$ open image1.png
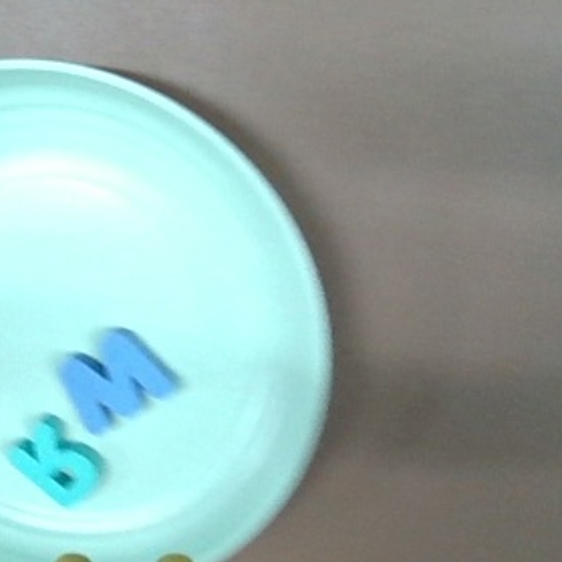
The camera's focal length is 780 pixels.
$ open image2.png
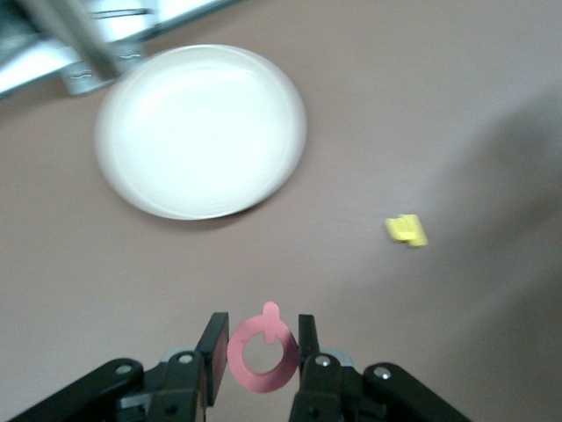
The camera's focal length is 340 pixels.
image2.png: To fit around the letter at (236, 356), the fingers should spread 0.031 m.
